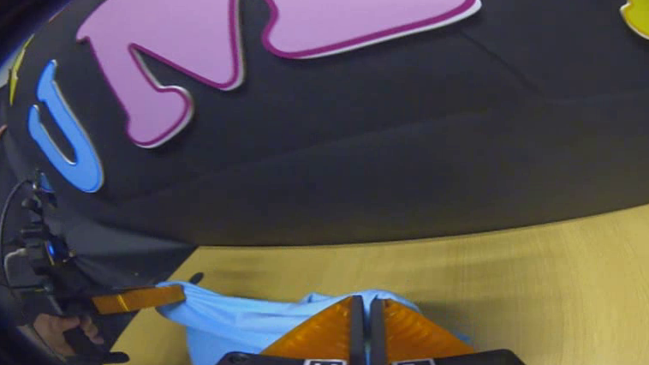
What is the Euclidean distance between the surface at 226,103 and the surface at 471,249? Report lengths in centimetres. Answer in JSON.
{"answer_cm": 38.2}
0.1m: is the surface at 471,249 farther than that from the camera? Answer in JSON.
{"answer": true}
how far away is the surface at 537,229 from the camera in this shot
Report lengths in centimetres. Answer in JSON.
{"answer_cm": 28.0}
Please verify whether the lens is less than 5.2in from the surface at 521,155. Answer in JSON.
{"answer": false}
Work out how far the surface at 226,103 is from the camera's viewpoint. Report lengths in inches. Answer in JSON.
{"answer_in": 9.5}
